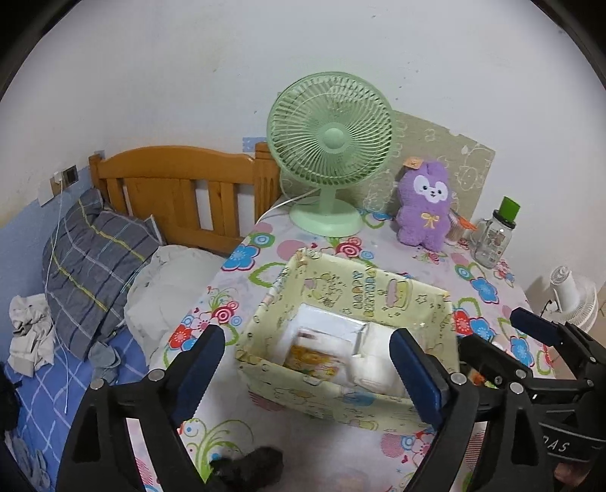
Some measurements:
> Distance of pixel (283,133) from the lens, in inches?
13.3 inches
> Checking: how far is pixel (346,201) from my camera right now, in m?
0.623 meters
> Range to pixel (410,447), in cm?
18.1 centimeters
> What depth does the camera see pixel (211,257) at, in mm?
517 millimeters
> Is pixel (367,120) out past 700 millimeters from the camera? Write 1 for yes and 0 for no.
0
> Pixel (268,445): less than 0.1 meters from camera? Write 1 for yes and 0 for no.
0
